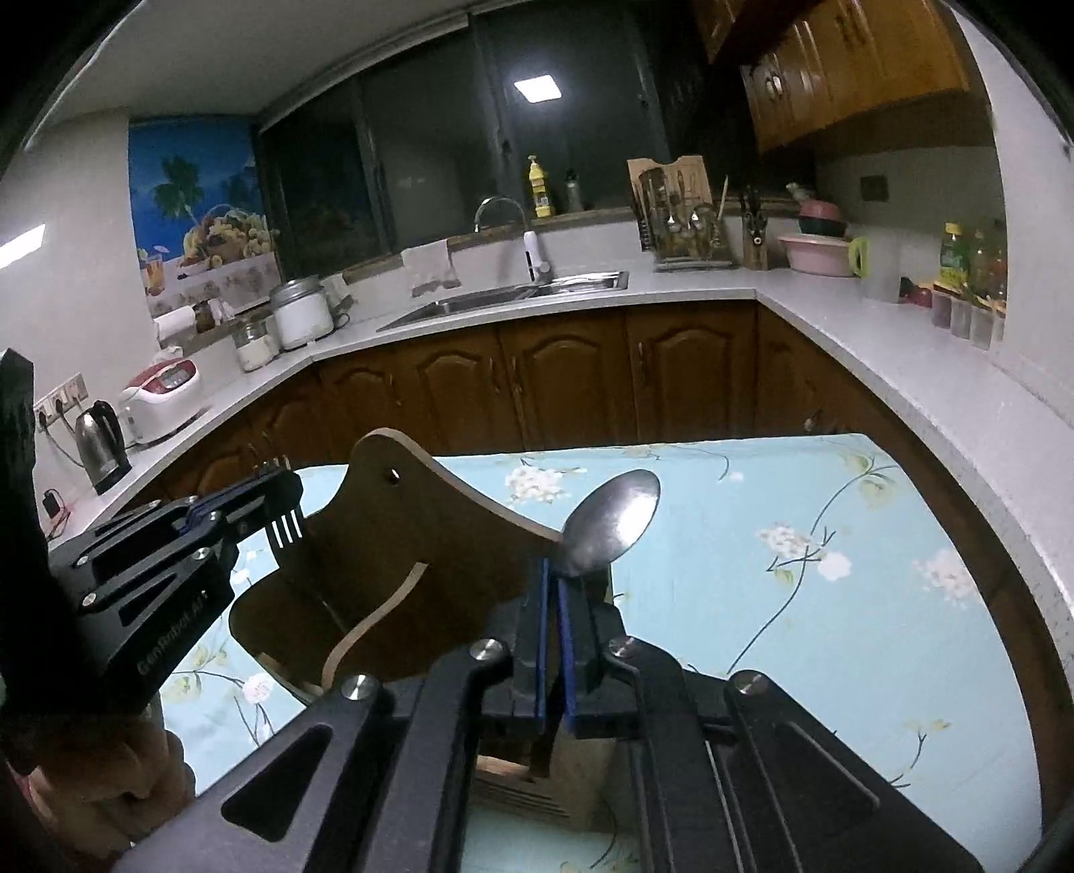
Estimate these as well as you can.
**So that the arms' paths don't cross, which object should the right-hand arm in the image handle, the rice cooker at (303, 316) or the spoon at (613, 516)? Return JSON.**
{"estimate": "the spoon"}

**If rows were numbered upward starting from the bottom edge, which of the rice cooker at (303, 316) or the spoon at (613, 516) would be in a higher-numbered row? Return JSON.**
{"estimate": "the rice cooker"}

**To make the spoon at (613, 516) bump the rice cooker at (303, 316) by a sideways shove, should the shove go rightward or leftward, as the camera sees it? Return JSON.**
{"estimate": "leftward"}

